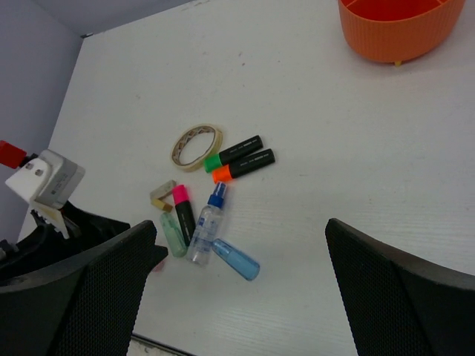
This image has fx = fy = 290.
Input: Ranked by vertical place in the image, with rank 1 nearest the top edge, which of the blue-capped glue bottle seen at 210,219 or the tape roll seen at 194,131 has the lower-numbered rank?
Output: the tape roll
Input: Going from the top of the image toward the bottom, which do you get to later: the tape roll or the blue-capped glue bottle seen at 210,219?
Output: the blue-capped glue bottle
